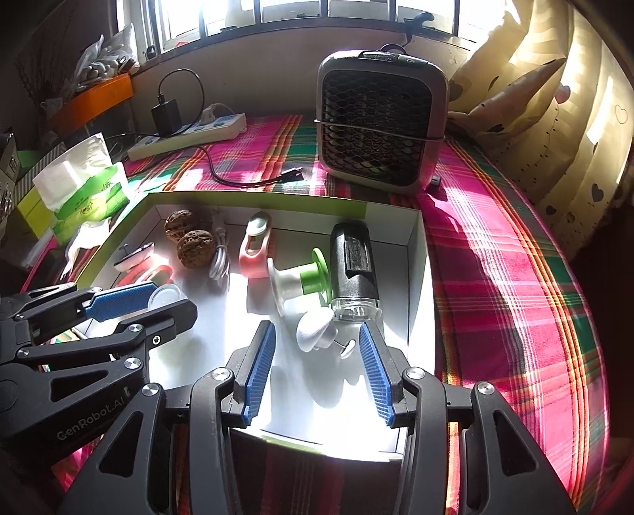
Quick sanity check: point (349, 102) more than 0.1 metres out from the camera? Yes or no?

yes

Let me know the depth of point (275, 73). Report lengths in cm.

around 38.6 centimetres

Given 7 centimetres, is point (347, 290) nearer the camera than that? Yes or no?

no

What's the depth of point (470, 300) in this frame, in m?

around 0.145 metres

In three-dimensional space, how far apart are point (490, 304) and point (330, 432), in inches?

around 5.4 inches

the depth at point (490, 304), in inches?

around 5.5 inches

